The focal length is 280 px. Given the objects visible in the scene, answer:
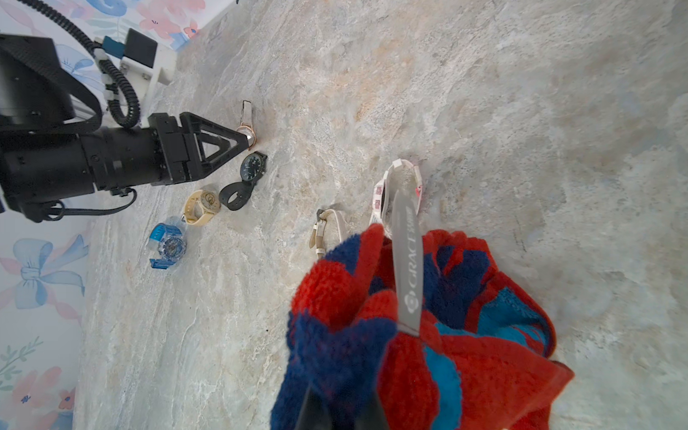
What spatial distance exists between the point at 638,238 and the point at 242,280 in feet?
1.34

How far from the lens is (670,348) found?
0.597ft

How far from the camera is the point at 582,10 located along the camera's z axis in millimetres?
233

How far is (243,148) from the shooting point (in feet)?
1.18

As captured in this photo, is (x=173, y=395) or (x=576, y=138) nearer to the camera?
(x=576, y=138)

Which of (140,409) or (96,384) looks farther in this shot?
(96,384)

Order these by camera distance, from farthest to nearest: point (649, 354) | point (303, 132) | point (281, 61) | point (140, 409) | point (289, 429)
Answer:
point (140, 409)
point (281, 61)
point (303, 132)
point (649, 354)
point (289, 429)

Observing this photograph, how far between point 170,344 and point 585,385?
52.5 cm

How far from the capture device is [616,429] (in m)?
0.19

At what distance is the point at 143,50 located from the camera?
29.1 cm

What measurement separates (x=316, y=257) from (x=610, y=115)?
29.5 centimetres

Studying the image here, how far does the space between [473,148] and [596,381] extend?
19.0cm

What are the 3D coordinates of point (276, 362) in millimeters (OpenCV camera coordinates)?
(-82, 167, 348)

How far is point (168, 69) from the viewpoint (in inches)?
12.02

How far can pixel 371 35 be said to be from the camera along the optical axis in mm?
341

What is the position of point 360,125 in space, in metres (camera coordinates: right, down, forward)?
(0.019, -0.098, 0.333)

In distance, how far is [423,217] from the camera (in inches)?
10.99

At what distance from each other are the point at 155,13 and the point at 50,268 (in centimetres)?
58.3

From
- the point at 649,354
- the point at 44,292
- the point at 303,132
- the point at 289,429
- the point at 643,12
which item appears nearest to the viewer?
the point at 289,429

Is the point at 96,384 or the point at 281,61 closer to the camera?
the point at 281,61

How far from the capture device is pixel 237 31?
487 mm

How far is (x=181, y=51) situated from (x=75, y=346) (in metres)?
0.67

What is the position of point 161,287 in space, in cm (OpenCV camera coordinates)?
(-31.3, 11.6, 49.6)
